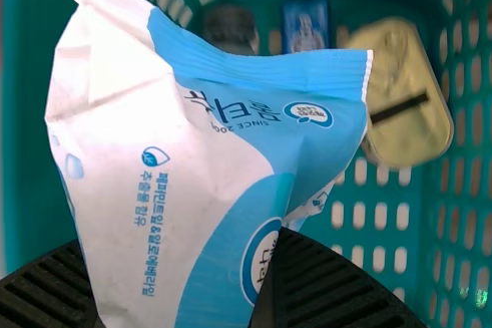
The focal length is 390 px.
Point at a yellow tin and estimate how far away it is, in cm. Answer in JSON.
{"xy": [400, 92], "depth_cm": 27.5}
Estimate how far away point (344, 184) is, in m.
0.331
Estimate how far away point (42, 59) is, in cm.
16.8
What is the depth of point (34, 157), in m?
0.165
